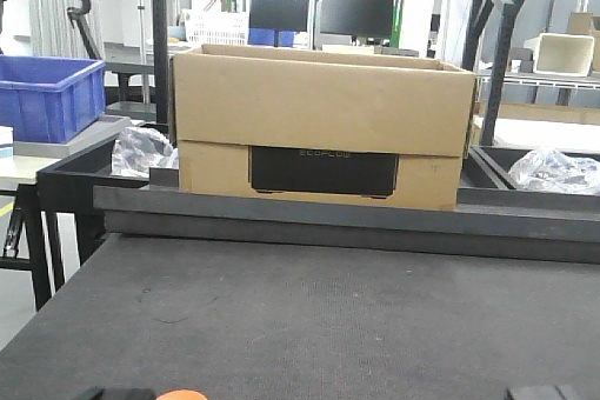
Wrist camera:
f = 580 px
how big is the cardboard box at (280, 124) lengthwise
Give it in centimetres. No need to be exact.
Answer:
45 centimeters
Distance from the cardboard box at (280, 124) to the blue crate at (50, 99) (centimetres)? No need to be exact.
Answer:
80 centimeters
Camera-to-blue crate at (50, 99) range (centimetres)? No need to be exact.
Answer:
141 centimeters
